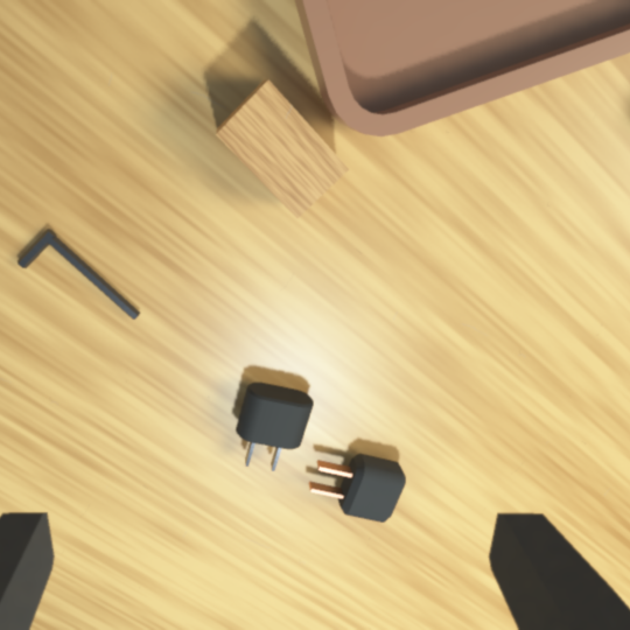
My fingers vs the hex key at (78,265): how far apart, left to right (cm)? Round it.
left 8

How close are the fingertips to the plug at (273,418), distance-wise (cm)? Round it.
15

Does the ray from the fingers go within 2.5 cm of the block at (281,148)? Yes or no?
no

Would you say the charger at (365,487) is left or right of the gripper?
right

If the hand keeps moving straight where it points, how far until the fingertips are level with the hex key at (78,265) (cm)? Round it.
15

